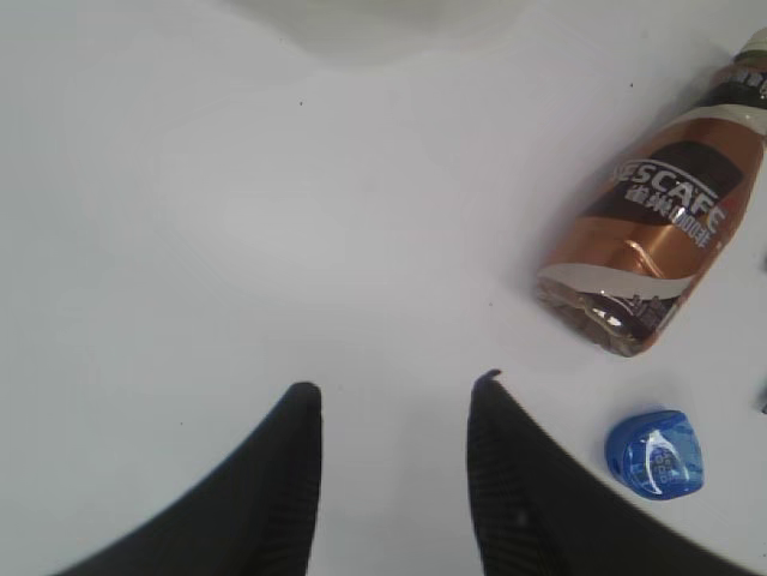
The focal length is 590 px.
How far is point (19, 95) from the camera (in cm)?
28.8
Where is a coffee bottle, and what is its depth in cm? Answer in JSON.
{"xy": [629, 261], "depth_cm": 23.8}
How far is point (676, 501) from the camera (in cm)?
28.8
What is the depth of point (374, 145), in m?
0.29
